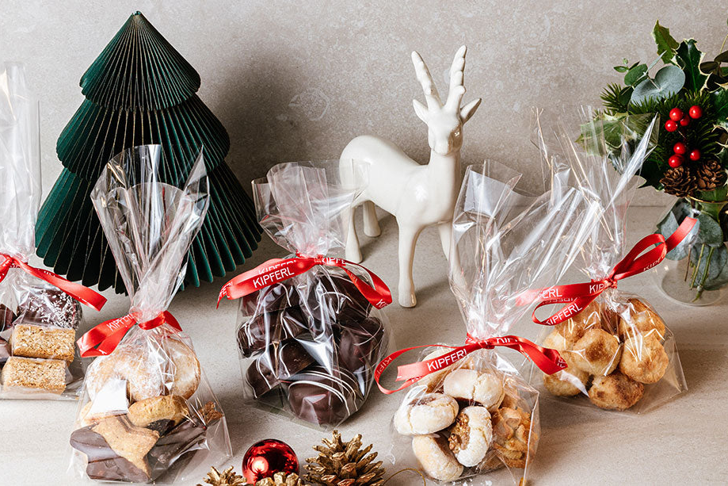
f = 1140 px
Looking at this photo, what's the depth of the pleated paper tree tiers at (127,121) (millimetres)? around 895 millimetres
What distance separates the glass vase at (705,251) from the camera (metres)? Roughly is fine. around 0.90 metres
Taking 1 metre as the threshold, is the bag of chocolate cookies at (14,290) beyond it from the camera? no
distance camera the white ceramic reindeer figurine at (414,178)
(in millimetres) around 884 millimetres
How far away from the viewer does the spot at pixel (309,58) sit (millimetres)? around 1004 millimetres
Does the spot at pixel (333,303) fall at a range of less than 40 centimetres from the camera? no
